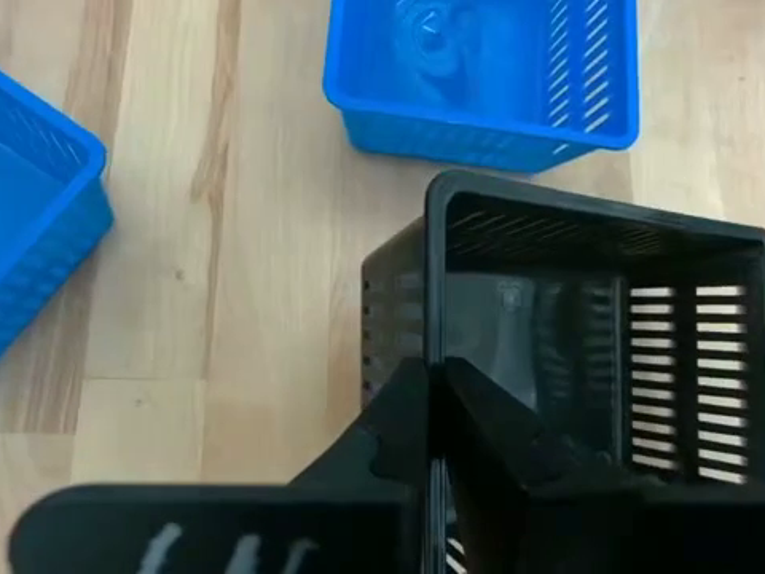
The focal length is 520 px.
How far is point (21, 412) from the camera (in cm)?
19.1
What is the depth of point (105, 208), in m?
0.189
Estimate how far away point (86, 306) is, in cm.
20.1
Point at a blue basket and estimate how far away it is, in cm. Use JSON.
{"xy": [475, 82], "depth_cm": 24.0}
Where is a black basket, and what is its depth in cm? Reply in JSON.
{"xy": [595, 295], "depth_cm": 17.7}
